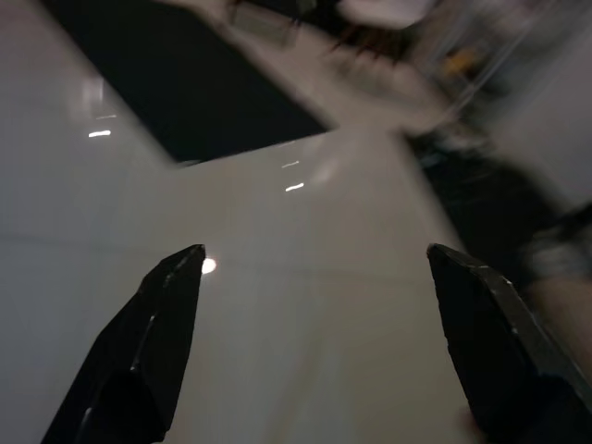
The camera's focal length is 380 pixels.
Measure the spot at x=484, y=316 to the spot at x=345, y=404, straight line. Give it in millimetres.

865

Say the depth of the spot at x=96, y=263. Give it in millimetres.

841

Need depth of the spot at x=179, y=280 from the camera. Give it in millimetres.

93

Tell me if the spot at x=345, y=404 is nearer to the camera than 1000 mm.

yes

